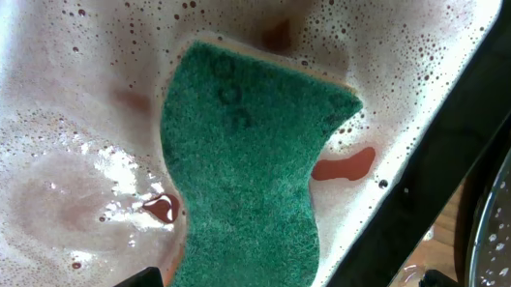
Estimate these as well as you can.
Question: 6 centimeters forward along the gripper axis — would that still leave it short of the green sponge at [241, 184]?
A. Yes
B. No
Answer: B

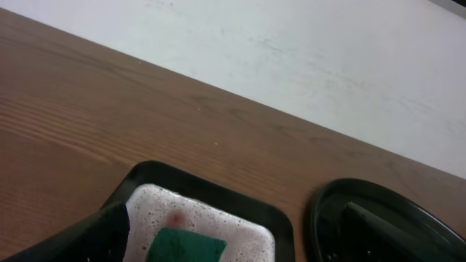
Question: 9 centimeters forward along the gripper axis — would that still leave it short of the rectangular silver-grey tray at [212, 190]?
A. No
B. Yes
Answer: B

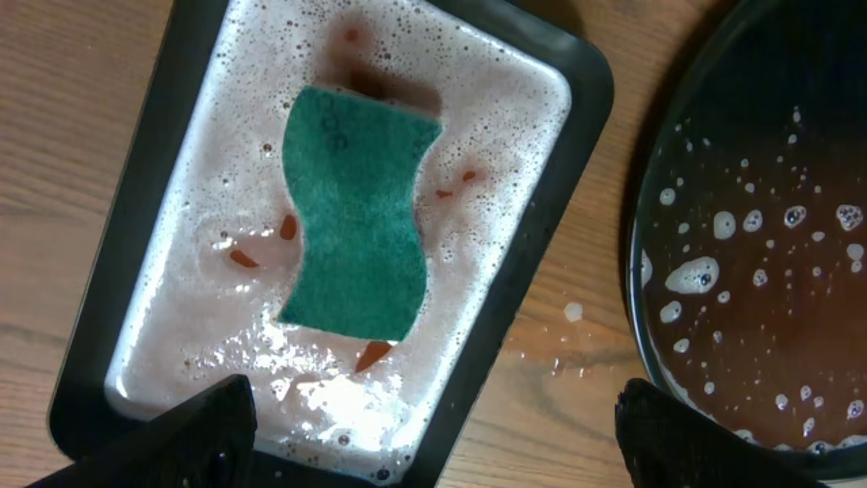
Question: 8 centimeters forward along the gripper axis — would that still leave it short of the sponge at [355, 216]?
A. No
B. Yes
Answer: B

